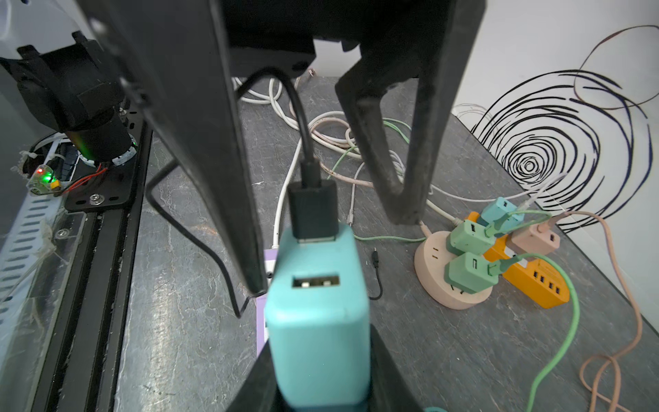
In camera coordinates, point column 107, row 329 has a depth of 10 inches.
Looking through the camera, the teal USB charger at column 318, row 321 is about 2 inches away.
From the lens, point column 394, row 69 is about 4 inches away.
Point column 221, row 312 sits 10 inches from the camera.
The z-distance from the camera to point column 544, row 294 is 13 inches.
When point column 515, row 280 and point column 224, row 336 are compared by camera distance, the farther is point column 515, row 280.
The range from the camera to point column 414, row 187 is 4 inches.
